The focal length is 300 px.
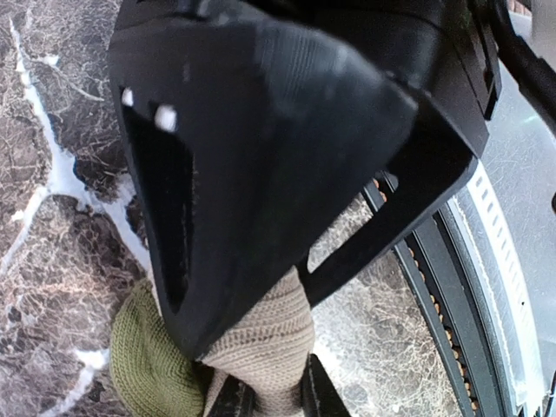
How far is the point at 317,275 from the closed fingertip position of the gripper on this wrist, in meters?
0.035

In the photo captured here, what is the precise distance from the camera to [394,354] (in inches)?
5.01

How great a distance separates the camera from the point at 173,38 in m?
0.030

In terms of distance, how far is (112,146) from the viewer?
100 mm

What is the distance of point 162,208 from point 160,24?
0.044 metres

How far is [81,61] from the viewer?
0.100 meters

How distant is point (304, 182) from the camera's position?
2.9 cm

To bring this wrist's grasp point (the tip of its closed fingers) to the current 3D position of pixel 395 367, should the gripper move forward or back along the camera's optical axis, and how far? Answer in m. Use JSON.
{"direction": "forward", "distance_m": 0.034}

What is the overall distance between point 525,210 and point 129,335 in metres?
0.325

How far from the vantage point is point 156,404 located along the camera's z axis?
78 mm

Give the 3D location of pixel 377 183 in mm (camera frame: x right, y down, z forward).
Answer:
(55, -13, 147)

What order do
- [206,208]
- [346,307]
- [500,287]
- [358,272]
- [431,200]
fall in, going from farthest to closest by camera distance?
[500,287], [346,307], [358,272], [431,200], [206,208]

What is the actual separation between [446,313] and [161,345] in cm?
15.4

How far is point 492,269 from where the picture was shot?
17.1cm

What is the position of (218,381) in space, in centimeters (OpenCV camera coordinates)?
(-1.6, 5.4, 8.2)

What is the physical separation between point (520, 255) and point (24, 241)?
0.330 metres

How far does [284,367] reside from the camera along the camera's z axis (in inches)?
2.82

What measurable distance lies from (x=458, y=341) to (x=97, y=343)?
0.191 metres

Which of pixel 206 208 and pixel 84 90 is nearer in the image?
pixel 206 208

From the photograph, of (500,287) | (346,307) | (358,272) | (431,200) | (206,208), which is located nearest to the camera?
(206,208)

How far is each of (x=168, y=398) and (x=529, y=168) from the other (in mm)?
382

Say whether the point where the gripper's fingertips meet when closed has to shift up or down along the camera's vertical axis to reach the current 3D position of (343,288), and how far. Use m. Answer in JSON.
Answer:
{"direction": "up", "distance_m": 0.020}

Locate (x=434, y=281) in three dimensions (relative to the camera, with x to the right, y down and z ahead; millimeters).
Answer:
(92, 41, 147)

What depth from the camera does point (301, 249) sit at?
0.039 metres

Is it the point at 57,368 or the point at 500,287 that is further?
the point at 500,287

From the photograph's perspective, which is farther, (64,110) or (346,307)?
(346,307)

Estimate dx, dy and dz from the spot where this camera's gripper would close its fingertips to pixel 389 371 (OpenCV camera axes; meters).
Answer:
(0.056, 0.025, 0.032)
